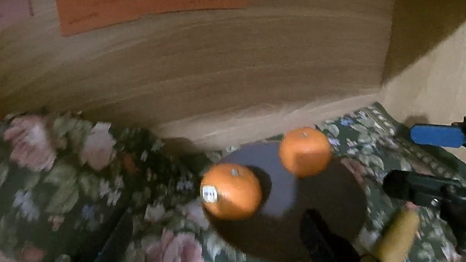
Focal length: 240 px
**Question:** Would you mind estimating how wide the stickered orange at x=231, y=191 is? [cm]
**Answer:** 6.2

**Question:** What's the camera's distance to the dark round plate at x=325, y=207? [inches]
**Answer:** 10.0

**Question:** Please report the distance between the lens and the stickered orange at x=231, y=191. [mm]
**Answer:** 224

